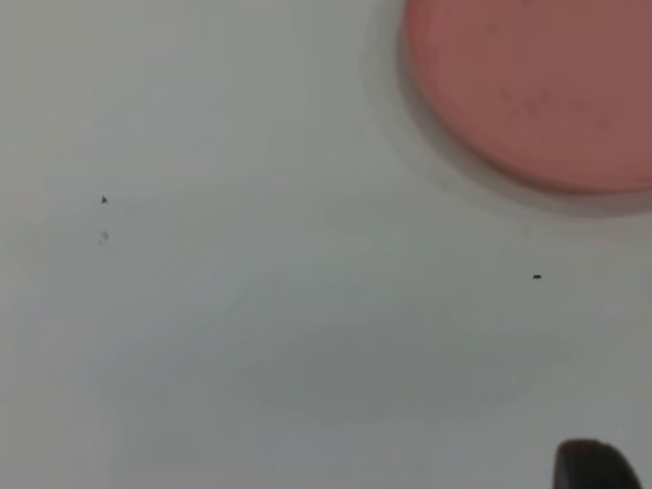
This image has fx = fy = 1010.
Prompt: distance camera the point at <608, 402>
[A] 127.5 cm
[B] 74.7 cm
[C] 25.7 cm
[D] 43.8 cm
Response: D

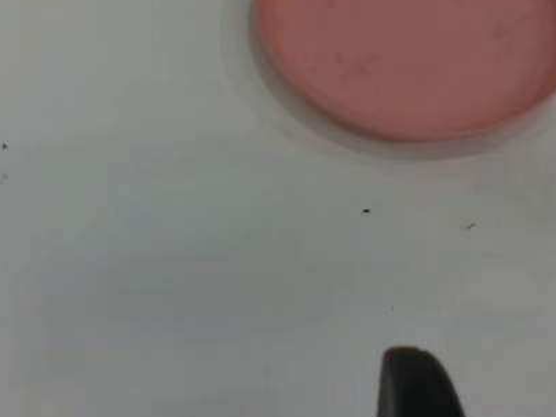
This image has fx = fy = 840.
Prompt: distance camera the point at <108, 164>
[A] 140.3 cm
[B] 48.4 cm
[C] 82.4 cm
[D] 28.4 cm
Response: B

